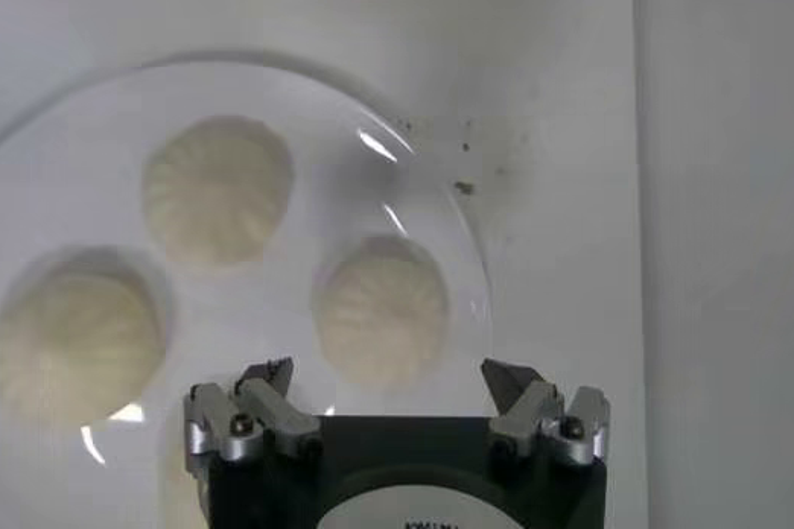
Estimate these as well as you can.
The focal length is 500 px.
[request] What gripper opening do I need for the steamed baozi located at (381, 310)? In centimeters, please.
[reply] 9.3 cm
